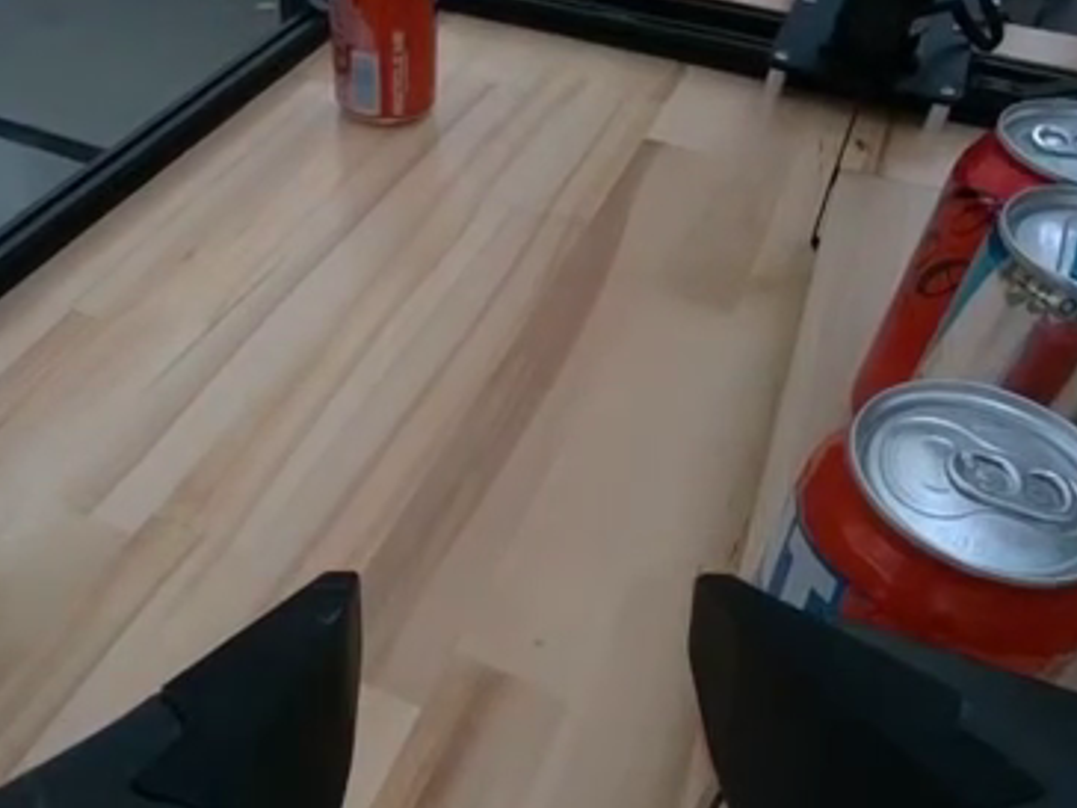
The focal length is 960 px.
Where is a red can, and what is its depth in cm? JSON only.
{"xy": [386, 66], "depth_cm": 58.0}
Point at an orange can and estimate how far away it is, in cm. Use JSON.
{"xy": [951, 540], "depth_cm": 18.3}
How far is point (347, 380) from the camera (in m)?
0.45
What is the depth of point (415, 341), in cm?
47.2
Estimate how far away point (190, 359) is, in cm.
46.0
